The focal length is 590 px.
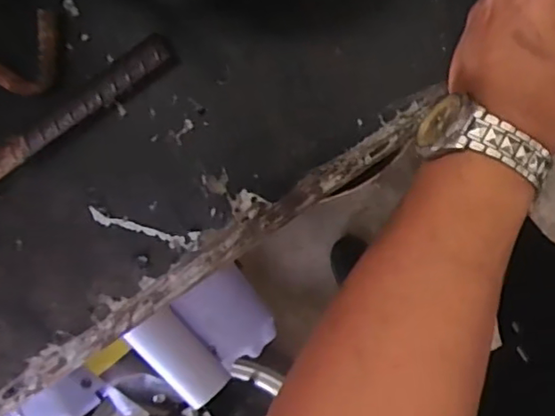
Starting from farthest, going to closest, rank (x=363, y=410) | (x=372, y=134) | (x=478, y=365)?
(x=372, y=134), (x=478, y=365), (x=363, y=410)

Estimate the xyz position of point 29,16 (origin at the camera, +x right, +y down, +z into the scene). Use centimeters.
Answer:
(-14.1, -11.0, 36.1)

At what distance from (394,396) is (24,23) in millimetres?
291

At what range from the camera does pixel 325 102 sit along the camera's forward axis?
1.178ft

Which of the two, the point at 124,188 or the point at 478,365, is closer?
the point at 478,365

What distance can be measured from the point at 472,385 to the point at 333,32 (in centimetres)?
21.6

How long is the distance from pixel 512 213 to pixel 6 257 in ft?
1.002

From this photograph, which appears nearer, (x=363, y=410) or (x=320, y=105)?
(x=363, y=410)

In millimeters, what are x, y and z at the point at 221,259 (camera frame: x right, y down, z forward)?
(-34, 32, 373)

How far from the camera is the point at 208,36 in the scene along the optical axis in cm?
36.5

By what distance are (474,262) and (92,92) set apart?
9.40 inches

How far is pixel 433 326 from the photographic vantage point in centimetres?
26.4

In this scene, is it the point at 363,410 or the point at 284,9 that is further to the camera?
the point at 284,9

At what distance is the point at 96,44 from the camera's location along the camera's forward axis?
1.222ft

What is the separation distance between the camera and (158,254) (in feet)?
1.243

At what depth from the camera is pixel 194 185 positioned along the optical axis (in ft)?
1.206

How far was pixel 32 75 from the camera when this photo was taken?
0.364m

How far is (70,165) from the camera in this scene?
1.231 feet

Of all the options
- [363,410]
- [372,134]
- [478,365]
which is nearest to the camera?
[363,410]

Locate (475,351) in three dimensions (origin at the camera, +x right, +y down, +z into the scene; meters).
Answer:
(0.094, 0.069, 0.274)

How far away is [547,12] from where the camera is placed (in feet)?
0.846

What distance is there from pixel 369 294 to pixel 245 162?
13.1cm

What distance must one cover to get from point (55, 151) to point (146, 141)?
2.09 inches
